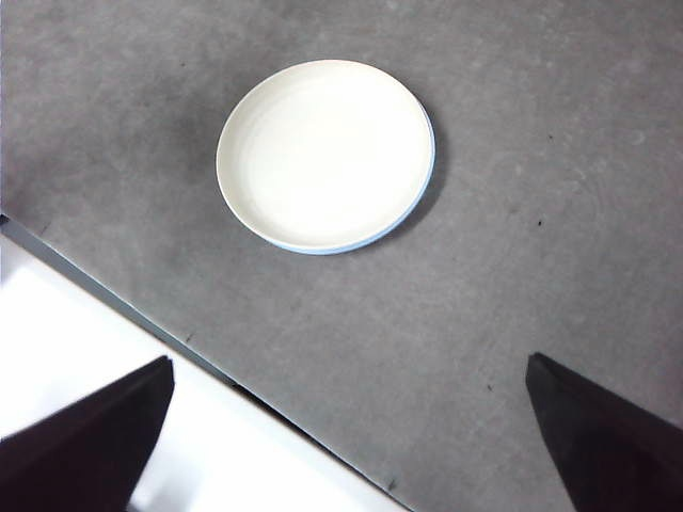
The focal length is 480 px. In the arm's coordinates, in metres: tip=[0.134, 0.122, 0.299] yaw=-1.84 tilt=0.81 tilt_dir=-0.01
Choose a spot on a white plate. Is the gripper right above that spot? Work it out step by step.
White plate: pixel (326, 152)
Going straight down, the gripper lands at: (439, 430)
Error right in the picture ≈ -0.092 m
Error up in the picture ≈ 0.257 m
Picture right, in the arm's axes = (cos(yaw), sin(yaw)) = (cos(-1.84), sin(-1.84)) = (-0.266, -0.964)
Picture up, in the arm's axes = (-sin(yaw), cos(yaw)) = (0.964, -0.266)
Move = error right × picture right + error up × picture up = -0.092 × (-0.266, -0.964) + 0.257 × (0.964, -0.266) = (0.272, 0.020) m
Target = tip + move = (0.134, 0.122) + (0.272, 0.020) = (0.406, 0.142) m
Length of the move = √(0.272² + 0.020²) = 0.273 m
Lined up (within 0.02 m)? 0.273 ≥ 0.02, so no
